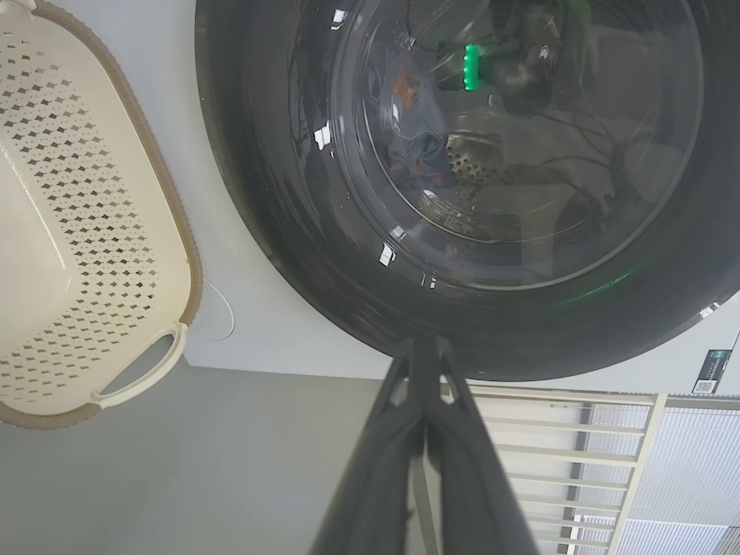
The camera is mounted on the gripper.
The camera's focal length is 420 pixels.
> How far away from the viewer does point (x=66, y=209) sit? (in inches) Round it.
18
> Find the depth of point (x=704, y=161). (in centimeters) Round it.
27
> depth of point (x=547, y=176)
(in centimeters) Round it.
34
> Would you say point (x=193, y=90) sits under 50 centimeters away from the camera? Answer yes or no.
Yes
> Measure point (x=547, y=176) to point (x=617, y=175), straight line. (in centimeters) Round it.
6
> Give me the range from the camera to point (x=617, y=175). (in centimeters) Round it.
31
